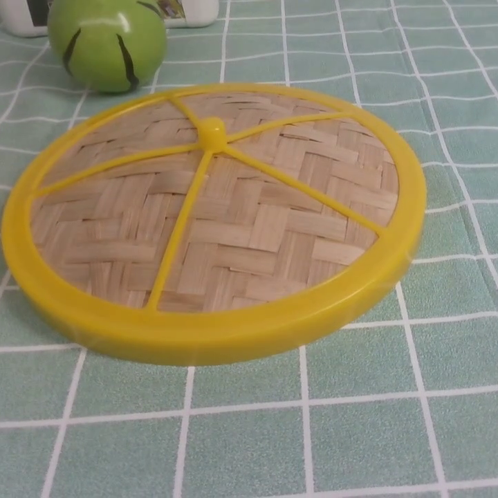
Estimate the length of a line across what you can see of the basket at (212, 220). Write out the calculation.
Actual span ~ 21.2 cm
Edge pixels: (3, 245), (425, 203)
Span in the image = sqrt((425 - 3)**2 + (245 - 203)**2) = 424 px
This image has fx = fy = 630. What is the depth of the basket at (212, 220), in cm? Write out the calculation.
Depth = focal length * actual span / span in the image = 630 * 21.2 / 424 = 31.5 cm
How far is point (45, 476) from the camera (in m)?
0.24
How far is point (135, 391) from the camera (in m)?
0.27
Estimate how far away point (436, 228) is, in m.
0.34
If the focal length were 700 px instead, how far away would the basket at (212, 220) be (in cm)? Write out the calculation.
Depth = focal length * actual span / span in the image = 700 * 21.2 / 424 = 35.0 cm
